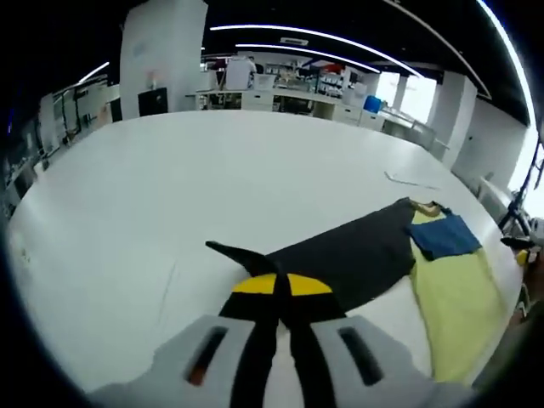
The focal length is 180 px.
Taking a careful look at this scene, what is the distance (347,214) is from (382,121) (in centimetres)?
249.6

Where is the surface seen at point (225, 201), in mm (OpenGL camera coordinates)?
(-92, -5, -296)

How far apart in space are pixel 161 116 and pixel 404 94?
6857 millimetres

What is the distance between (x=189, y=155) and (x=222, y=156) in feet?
0.297

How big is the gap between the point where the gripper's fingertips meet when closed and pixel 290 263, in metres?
0.099

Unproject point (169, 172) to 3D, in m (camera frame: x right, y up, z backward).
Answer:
(-0.248, 0.059, -0.346)

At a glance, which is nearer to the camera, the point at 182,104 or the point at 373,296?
the point at 373,296

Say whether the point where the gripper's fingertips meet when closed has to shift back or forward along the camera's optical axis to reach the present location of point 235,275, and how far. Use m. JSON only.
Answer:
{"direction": "forward", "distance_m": 0.071}

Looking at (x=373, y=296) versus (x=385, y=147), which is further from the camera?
(x=385, y=147)

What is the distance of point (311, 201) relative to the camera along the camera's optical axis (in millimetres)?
324

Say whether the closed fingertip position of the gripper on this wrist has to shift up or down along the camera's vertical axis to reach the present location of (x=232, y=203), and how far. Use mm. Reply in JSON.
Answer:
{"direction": "up", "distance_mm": 43}

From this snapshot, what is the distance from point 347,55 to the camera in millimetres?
4703

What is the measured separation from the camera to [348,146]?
0.596 m

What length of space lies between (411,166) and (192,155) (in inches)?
30.90

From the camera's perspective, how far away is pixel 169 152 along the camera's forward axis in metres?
0.425

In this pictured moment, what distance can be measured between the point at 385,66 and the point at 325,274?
775.2cm

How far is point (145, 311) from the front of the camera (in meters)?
0.130

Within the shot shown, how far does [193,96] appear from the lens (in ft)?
6.786

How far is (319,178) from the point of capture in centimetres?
39.3

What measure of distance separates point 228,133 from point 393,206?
0.534 metres

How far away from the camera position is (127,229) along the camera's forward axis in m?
0.211

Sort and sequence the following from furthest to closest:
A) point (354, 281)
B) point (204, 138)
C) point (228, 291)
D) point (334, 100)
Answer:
1. point (334, 100)
2. point (204, 138)
3. point (354, 281)
4. point (228, 291)

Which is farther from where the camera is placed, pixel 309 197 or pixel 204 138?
pixel 204 138

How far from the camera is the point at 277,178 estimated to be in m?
0.371

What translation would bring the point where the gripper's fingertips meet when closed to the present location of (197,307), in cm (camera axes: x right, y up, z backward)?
(-8.8, -6.8, -3.1)

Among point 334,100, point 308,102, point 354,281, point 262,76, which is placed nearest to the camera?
point 354,281

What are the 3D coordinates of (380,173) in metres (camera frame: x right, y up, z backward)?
(0.293, 0.074, -0.462)
